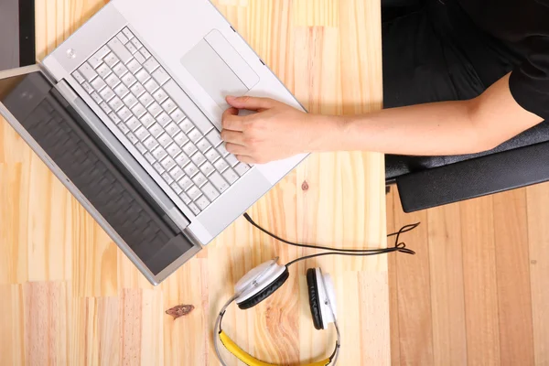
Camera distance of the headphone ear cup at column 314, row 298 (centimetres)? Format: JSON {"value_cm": 108.0}
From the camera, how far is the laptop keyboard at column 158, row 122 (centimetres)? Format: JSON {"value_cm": 107.2}
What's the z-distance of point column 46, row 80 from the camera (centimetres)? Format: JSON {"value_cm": 107.9}
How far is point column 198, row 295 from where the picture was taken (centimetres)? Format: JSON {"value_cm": 111.5}
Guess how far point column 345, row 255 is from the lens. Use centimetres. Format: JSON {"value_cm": 112.4}
